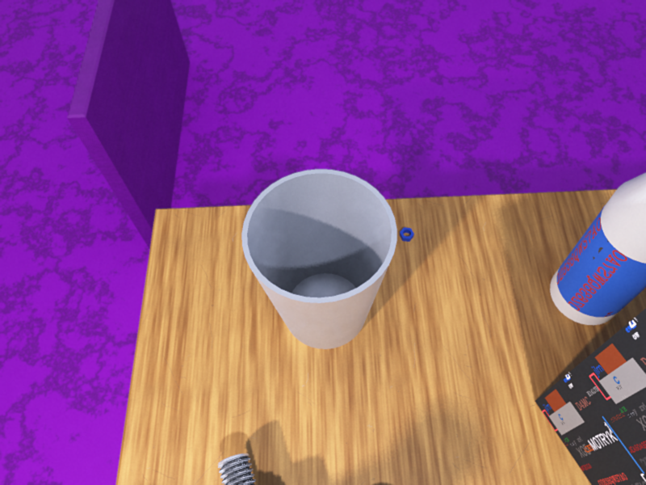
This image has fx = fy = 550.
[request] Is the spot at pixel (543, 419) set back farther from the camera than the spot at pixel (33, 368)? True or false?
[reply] false
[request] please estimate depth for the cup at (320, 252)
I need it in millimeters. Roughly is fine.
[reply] 397
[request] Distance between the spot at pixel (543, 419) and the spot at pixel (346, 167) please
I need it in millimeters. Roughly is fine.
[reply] 1293
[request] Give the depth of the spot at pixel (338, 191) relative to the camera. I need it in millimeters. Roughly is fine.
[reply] 342
